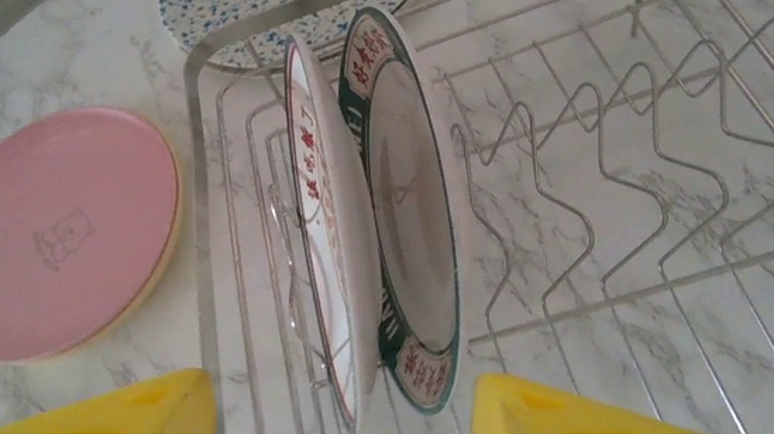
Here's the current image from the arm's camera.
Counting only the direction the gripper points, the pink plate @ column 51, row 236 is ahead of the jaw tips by 28.7 centimetres.
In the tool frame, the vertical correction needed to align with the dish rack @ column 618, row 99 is 2.6 centimetres down.
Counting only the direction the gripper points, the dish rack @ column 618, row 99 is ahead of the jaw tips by 27.7 centimetres.
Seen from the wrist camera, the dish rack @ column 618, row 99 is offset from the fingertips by 17.4 centimetres to the right.
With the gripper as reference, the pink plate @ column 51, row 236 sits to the left.
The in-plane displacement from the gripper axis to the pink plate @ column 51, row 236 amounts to 22.0 centimetres to the left and 13.5 centimetres down.
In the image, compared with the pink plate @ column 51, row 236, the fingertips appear lower.
